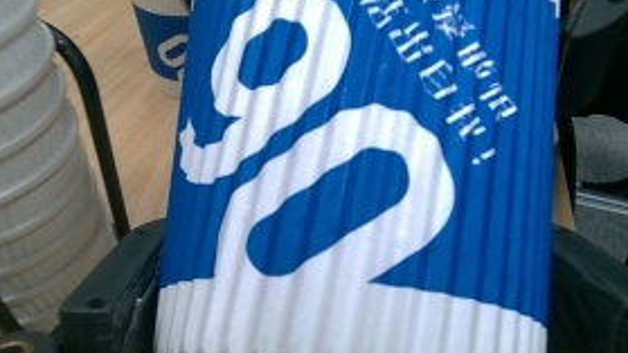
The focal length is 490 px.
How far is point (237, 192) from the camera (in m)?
0.065
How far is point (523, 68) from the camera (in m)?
0.067
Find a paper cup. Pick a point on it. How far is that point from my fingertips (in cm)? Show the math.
Where the fingertips would meet: at (337, 253), depth: about 11.4 cm
Paper cup: at (352, 327), depth: about 5.9 cm
Forward = object depth - fingertip depth = 5.9 - 11.4 = -5.5 cm
Right of the fingertips: about -0.3 cm
Down from the fingertips: about 0.5 cm
Straight-line distance = sqrt(forward^2 + right^2 + down^2) = sqrt((-5.5)^2 + (-0.3)^2 + 0.5^2) = 5.5 cm
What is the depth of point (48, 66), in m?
0.151
